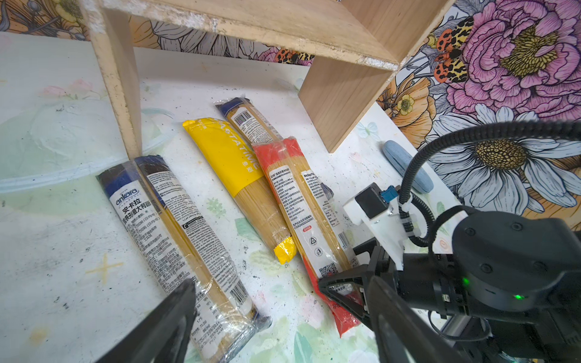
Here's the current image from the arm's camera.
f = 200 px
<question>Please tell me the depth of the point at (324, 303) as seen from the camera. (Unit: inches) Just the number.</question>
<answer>11.8</answer>
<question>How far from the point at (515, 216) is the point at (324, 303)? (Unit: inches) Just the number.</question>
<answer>9.3</answer>
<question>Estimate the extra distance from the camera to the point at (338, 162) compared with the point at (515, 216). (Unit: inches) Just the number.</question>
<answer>12.9</answer>
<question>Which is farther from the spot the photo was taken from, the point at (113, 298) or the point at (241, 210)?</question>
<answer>point at (241, 210)</answer>
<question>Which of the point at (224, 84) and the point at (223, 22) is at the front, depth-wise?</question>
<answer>point at (223, 22)</answer>
